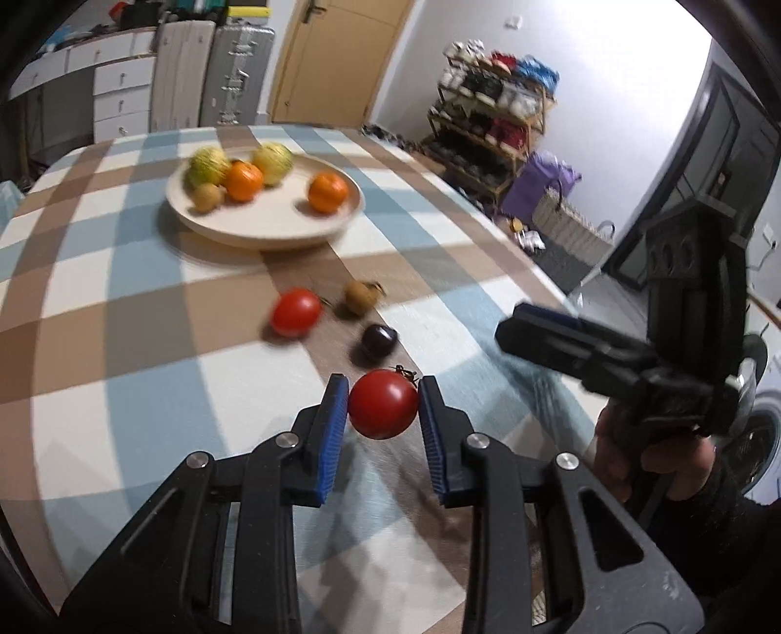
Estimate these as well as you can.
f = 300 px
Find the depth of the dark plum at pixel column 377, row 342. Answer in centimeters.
approximately 21.2 cm

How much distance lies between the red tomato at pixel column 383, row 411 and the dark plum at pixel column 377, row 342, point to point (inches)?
approximately 4.2 in

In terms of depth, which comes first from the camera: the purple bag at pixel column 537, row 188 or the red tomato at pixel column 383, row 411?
the red tomato

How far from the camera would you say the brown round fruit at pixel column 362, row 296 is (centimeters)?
approximately 23.4 cm

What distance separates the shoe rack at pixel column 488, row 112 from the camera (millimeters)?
approximately 1583 mm

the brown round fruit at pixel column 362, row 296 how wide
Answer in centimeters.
approximately 3.2 cm

